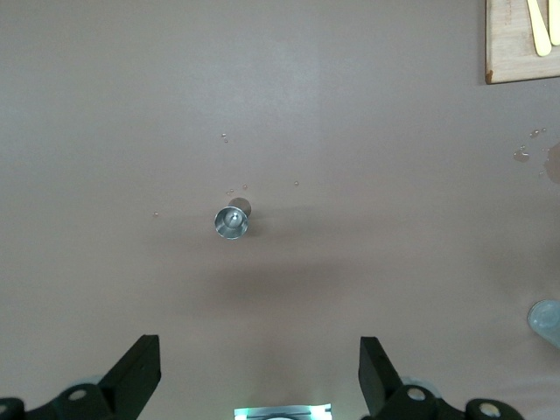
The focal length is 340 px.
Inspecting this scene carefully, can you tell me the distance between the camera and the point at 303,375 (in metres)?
0.666

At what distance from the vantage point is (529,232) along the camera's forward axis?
2.037 feet

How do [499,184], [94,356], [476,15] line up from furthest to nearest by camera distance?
[94,356] → [499,184] → [476,15]

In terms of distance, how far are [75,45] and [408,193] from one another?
60.8cm

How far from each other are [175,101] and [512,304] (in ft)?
2.379

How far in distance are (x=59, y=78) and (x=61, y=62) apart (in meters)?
0.025

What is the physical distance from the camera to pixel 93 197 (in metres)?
0.590

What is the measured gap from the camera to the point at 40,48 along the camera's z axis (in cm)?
54.1

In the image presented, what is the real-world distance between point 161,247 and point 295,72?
0.383m

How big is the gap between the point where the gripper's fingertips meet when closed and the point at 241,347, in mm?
530

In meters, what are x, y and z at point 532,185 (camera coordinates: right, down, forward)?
(0.449, -0.050, 0.604)

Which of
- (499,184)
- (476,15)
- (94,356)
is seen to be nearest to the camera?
(476,15)

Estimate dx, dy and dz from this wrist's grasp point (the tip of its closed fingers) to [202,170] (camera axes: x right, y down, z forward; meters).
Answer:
(-0.129, -0.138, 0.422)

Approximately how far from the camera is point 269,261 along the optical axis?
0.620m

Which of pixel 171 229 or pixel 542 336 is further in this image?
pixel 542 336

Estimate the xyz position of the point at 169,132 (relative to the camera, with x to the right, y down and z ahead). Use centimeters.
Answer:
(-19.3, -13.8, 57.2)

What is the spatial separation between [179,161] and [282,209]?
196mm

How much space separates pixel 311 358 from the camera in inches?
25.95

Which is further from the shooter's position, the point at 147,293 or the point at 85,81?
the point at 147,293

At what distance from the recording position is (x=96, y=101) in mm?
560

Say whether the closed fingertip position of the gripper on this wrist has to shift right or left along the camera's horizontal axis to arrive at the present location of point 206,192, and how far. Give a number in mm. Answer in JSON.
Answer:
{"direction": "left", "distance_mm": 123}

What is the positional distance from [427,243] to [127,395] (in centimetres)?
59.5

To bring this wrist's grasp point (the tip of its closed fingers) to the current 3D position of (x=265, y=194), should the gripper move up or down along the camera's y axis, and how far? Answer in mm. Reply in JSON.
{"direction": "up", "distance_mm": 96}

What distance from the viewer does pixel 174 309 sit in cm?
63.4

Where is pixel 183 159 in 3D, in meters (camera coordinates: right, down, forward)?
(-0.172, -0.093, 0.582)

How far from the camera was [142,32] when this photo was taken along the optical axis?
54.1 centimetres

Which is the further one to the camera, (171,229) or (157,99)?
(171,229)
